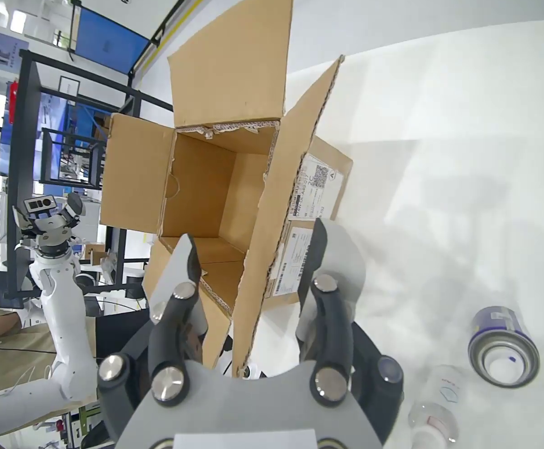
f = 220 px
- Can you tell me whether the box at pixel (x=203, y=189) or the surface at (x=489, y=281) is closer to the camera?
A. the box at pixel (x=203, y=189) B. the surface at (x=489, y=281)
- B. the surface at (x=489, y=281)
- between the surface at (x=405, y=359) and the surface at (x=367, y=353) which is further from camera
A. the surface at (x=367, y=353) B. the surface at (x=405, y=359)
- B. the surface at (x=405, y=359)
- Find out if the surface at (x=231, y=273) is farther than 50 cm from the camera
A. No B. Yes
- A. No
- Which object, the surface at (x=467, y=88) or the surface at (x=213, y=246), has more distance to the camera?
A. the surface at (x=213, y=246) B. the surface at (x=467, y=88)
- A. the surface at (x=213, y=246)
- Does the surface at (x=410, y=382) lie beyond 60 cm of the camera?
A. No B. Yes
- A. No
